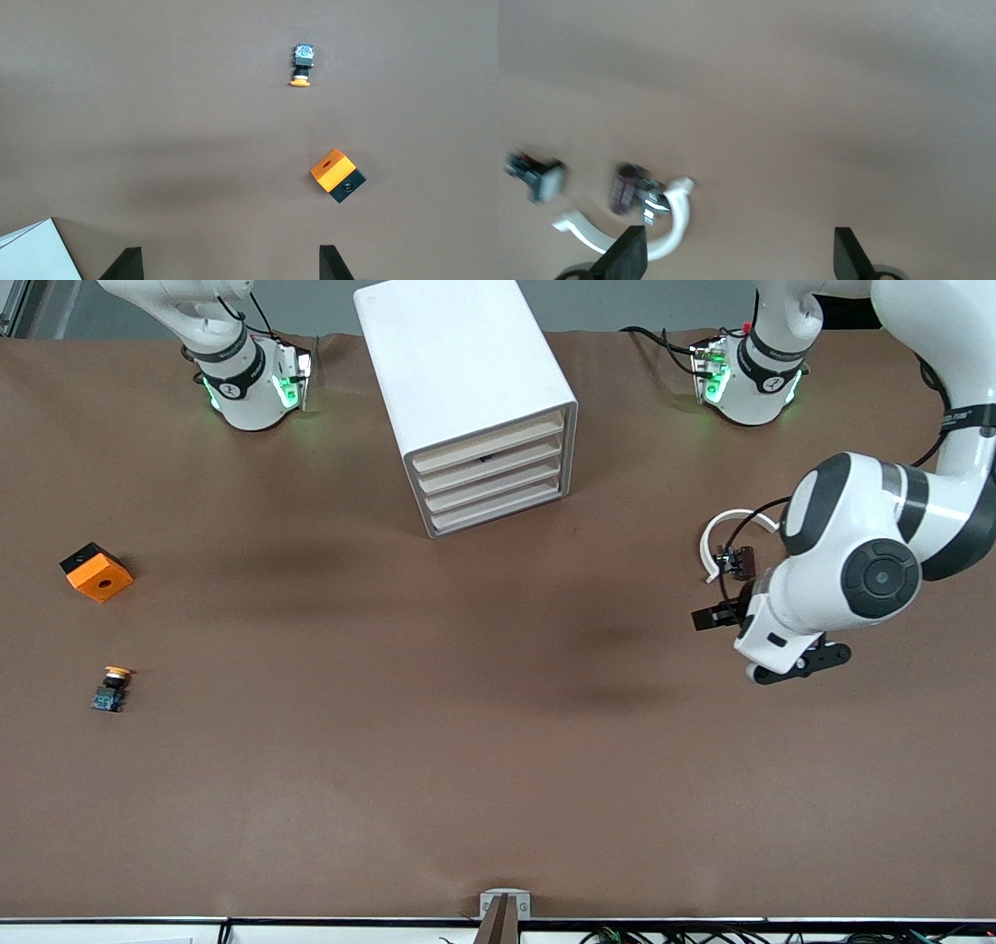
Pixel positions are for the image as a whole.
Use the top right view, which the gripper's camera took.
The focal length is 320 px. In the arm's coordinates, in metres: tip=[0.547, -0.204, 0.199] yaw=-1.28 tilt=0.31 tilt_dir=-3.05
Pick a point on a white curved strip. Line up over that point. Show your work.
White curved strip: at (680, 223)
Going straight down, the gripper lands at: (761, 110)
Error right in the picture: about -0.104 m
Error up in the picture: about -0.146 m
Picture right, in the arm's axes = (cos(yaw), sin(yaw)) = (cos(-1.28), sin(-1.28)) = (0.287, -0.958)
Picture up, in the arm's axes = (-sin(yaw), cos(yaw)) = (0.958, 0.287)
Move = error right * picture right + error up * picture up = -0.104 * (0.287, -0.958) + (-0.146) * (0.958, 0.287) = (-0.170, 0.058) m
Target = tip + move = (0.547, -0.204) + (-0.170, 0.058) = (0.377, -0.146) m
Distance to move = sqrt((-0.170)^2 + 0.058^2) = 0.180 m
Lined up before moving (within 0.02 m)? 0.180 >= 0.02, so no
